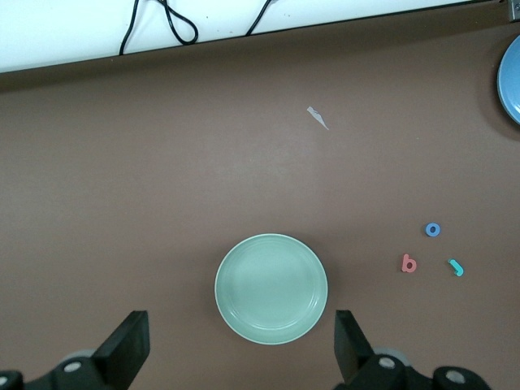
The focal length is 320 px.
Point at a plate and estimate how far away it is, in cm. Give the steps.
Position in the image: (271, 288)
Opposite edges: (214, 289), (327, 289)
Size in the image = 327 - 214 = 113 px
Actual size: about 19.7 cm
Depth = focal length * actual size / size in the image = 320 * 19.7 / 113 = 55.8 cm
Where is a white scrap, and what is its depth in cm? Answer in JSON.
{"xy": [311, 110], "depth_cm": 56.8}
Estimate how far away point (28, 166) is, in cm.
58.2
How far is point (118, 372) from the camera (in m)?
0.12
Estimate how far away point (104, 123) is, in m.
0.58
